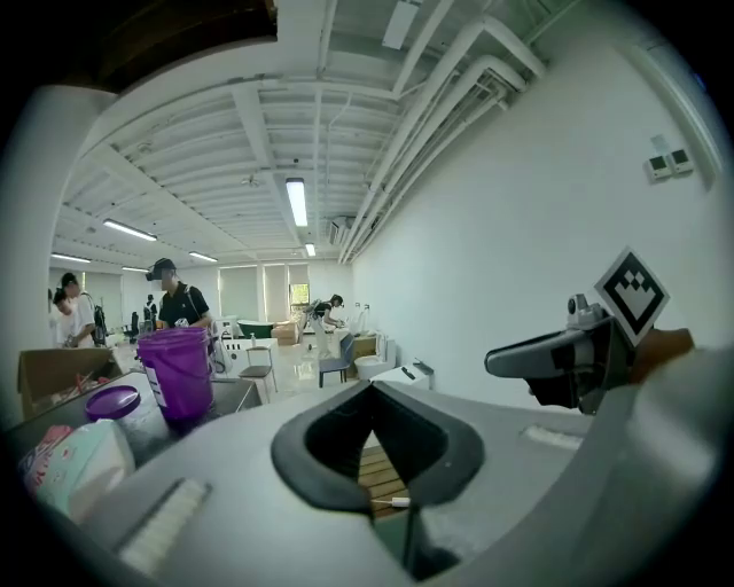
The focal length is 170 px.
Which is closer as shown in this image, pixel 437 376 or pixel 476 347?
pixel 476 347

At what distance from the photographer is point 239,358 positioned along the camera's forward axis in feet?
7.175

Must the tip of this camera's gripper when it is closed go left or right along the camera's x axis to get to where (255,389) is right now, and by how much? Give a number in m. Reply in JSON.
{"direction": "left", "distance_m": 0.309}

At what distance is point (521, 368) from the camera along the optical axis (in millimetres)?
105

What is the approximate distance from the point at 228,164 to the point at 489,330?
291.3 cm

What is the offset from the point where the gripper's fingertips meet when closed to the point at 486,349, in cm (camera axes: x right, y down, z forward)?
(80.9, 31.5, 91.4)

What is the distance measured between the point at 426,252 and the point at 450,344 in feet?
3.061

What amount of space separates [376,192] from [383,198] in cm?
12.8

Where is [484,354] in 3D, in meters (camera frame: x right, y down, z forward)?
(0.813, 0.414, 1.038)

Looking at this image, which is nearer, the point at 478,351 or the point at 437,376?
the point at 478,351

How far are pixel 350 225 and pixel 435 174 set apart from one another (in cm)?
192.5

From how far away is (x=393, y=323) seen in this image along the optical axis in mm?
2551

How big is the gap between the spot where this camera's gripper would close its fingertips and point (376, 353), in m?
2.617

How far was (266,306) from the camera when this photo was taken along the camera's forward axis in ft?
13.379

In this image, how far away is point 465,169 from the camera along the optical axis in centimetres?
105.6

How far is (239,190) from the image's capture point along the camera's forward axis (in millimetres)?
1854

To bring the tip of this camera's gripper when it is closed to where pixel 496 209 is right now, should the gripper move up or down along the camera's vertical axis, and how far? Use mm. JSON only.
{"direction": "up", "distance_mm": 601}

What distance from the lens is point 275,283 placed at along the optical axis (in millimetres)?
4138

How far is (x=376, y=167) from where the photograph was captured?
1.682m

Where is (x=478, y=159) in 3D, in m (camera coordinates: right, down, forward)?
(0.785, -0.962, 0.911)

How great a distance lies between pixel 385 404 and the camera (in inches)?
3.43

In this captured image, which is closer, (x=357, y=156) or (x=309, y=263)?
(x=357, y=156)

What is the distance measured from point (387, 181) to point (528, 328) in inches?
71.96

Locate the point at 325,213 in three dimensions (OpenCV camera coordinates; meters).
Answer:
(-0.771, -1.484, 2.915)

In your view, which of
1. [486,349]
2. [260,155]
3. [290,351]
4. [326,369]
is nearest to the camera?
[486,349]

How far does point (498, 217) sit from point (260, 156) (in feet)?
6.515

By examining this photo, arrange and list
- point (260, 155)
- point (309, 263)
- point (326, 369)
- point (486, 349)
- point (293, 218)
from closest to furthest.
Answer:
point (486, 349) → point (260, 155) → point (326, 369) → point (293, 218) → point (309, 263)
